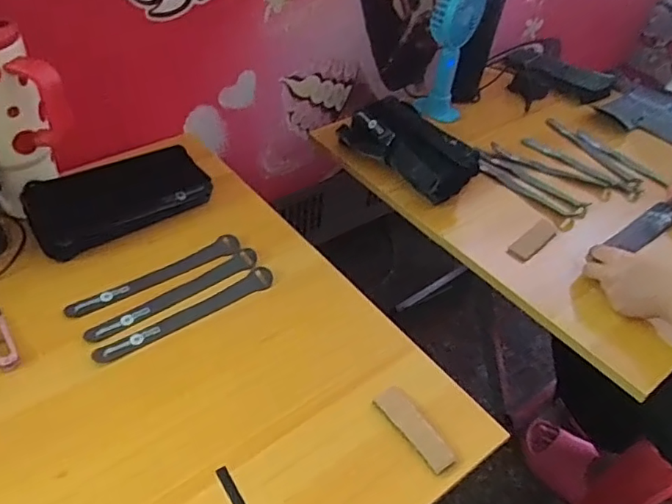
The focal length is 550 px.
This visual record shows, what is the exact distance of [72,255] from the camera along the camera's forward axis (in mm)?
603

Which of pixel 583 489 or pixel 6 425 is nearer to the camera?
pixel 6 425

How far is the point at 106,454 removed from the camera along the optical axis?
45.3cm

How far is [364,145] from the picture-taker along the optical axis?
83.8 cm

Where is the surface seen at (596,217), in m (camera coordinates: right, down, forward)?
(0.377, -0.050, 0.810)

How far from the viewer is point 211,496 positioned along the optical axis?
0.438m

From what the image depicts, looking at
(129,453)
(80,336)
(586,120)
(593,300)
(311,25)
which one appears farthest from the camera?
(586,120)

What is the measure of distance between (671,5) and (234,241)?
1.301 meters

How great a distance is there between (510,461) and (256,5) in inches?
36.49

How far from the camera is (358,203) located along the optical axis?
136.3 centimetres

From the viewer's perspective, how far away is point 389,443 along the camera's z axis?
48.7 cm

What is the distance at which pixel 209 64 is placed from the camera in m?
0.766

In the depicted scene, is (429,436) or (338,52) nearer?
(429,436)

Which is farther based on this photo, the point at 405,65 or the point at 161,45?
the point at 405,65

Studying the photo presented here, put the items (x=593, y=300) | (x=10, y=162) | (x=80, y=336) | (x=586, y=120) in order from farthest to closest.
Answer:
(x=586, y=120), (x=593, y=300), (x=10, y=162), (x=80, y=336)

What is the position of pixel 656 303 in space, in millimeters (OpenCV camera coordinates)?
(378, 61, 663)

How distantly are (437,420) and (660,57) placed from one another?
1.370 m

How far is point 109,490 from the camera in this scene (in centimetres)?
43.3

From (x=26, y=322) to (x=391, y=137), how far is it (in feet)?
1.737

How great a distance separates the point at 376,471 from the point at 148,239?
0.364 m

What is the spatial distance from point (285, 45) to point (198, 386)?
0.535 metres

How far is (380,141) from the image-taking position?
820 millimetres

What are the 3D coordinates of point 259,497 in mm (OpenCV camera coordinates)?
(-62, 199, 441)
